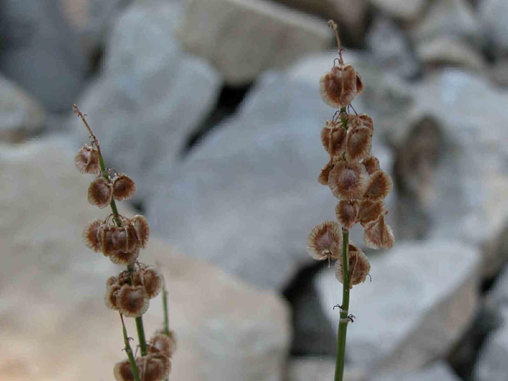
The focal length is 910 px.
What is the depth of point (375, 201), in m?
0.154
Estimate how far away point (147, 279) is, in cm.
16.4
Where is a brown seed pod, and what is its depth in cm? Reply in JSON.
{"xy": [354, 266], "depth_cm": 15.8}
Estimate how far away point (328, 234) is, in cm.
15.7
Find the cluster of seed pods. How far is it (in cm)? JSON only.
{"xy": [349, 179], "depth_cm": 14.8}
